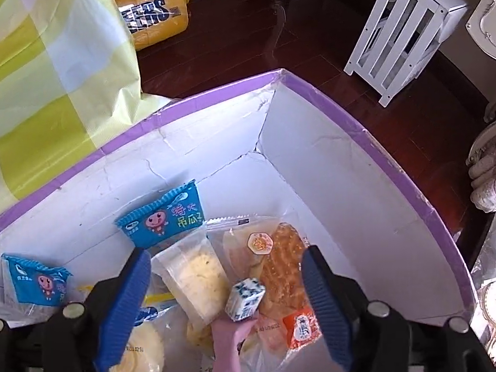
**If I add a logo on one half, which half makes it overlap the blue cartoon packet @ column 164, row 222, left or right?**
Left

**Someone sees this photo directly on a screen. Which half, left or right, should they look at to find the blue cartoon packet @ column 164, row 222?**
Left

**If y coordinates were measured upward from the bottom edge of the photo, which of the pink packet @ column 228, row 362 or the blue cartoon packet @ column 164, row 222 would have the larger y?**
The blue cartoon packet

